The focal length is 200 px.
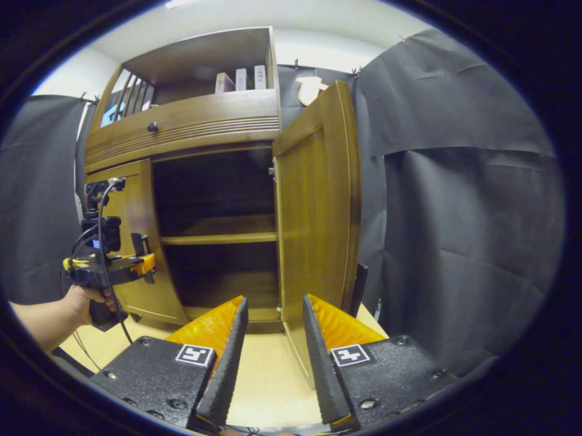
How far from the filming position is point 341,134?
0.405ft

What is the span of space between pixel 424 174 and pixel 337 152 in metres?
0.644

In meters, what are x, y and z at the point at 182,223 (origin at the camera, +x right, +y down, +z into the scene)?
(-0.349, 0.020, 0.557)

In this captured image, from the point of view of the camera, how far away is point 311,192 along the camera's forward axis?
0.198 m

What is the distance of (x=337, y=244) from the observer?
149mm

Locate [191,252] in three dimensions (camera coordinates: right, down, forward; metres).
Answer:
(-0.427, 0.171, 0.753)

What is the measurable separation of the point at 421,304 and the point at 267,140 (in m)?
0.841

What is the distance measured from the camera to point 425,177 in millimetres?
569

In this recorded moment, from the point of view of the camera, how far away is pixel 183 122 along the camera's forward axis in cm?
32.3

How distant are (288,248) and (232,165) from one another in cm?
47.1

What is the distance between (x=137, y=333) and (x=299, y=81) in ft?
5.226

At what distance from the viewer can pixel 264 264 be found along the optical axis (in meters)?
0.795

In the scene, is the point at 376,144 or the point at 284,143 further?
the point at 376,144

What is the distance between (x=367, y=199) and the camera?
102.2 centimetres

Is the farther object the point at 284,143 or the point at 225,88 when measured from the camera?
the point at 225,88

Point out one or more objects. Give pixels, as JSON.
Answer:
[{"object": "floor", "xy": [267, 387]}]

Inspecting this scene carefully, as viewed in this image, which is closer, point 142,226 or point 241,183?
point 142,226

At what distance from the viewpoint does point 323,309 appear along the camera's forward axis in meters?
0.120
